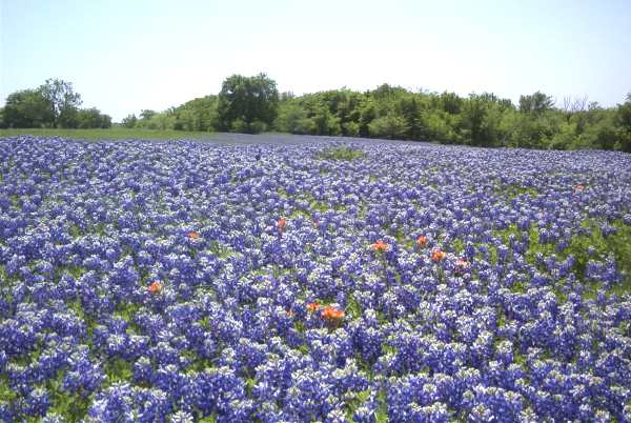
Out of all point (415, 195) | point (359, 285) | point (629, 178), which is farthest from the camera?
point (629, 178)

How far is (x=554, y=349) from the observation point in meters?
6.38

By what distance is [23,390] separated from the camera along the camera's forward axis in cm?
511

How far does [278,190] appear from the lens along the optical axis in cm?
1426

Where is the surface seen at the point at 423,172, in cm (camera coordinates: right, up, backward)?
(330, 121, -1736)

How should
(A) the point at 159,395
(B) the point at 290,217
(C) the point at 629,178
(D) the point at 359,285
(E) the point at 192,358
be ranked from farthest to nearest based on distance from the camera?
(C) the point at 629,178
(B) the point at 290,217
(D) the point at 359,285
(E) the point at 192,358
(A) the point at 159,395

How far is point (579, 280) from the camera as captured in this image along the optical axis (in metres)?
9.36

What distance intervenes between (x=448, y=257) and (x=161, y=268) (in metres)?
4.39

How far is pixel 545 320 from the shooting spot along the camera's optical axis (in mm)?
6797

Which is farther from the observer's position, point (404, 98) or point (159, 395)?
point (404, 98)

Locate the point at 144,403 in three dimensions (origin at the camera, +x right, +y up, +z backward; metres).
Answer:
(-1.43, -1.60, -4.73)

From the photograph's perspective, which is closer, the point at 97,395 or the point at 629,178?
the point at 97,395

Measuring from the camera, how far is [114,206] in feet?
37.2

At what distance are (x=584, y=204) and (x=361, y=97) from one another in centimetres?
5601

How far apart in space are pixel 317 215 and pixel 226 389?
6705 mm

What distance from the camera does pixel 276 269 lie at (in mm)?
8344

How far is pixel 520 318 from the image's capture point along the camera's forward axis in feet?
23.6

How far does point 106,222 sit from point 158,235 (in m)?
1.27

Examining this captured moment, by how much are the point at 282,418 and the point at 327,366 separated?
0.89 metres

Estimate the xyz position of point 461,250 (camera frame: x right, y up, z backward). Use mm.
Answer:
(2559, -693, -9953)

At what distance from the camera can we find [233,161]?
1798 cm

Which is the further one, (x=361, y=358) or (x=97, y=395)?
(x=361, y=358)

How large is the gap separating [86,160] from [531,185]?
1306cm
